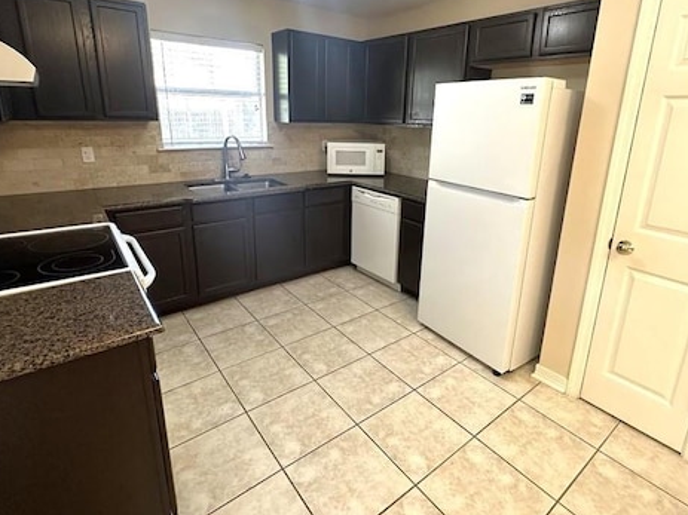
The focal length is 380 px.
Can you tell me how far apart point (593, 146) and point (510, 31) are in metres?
1.23

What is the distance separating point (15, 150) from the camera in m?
2.69

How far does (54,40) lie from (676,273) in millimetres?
3728

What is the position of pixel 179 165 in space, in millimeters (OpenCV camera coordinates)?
(-1386, -807, 3287)

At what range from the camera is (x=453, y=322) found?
258 cm

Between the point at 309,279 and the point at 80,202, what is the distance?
6.07 feet

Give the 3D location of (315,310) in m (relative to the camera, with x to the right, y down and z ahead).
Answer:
(-0.21, 0.40, 3.12)

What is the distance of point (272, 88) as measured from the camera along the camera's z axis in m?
3.55

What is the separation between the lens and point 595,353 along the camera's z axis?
2038 millimetres

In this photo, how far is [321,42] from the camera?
3.42m

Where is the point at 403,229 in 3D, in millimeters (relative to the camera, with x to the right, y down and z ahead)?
(512, -255, 3158)

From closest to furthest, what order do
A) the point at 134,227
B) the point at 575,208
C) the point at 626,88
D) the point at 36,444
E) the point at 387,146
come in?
the point at 36,444 < the point at 626,88 < the point at 575,208 < the point at 134,227 < the point at 387,146

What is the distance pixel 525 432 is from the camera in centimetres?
198

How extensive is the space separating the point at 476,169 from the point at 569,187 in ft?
1.67

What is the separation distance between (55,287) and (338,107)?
116 inches

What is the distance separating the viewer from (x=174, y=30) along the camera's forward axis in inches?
118

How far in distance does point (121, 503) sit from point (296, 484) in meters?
0.69

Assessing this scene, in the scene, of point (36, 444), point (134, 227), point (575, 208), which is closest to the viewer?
point (36, 444)

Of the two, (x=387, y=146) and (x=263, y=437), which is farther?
(x=387, y=146)

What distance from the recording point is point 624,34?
62.2 inches

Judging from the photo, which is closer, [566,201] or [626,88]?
[626,88]

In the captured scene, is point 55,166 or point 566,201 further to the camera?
point 55,166

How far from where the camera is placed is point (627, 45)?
5.18ft
